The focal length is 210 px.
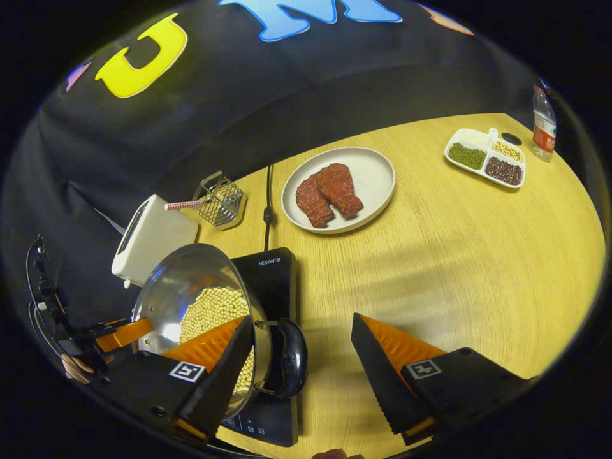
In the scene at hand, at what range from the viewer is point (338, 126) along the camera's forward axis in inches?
18.05

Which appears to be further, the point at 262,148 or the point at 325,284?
the point at 262,148

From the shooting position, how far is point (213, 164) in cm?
54.7

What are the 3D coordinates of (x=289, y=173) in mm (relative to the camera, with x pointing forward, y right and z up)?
(481, -41, 156)

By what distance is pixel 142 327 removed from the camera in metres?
0.20

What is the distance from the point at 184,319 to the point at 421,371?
31.5 cm

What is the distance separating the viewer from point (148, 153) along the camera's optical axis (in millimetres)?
451

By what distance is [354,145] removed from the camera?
45.0 cm

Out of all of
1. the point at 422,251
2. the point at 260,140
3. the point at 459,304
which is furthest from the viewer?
the point at 260,140

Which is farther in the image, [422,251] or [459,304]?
[422,251]

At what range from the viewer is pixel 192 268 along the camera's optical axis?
0.818 ft

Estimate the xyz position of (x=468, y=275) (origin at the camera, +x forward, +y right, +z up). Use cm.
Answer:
(19.5, 20.9, -6.4)

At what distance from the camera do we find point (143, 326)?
20.5 centimetres

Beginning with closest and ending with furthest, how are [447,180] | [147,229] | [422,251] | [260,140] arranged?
[422,251] < [447,180] < [147,229] < [260,140]

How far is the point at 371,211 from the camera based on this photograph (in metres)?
0.28

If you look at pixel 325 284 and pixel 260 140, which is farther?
pixel 260 140

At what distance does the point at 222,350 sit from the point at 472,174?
0.43 m

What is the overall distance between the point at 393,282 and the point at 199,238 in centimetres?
47.3

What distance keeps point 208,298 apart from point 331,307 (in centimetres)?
17.3

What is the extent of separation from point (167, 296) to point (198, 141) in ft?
1.57

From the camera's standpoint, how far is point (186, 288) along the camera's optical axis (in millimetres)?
259

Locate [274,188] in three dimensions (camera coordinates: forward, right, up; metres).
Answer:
(0.470, -0.074, 0.110)

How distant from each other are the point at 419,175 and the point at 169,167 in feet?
2.17
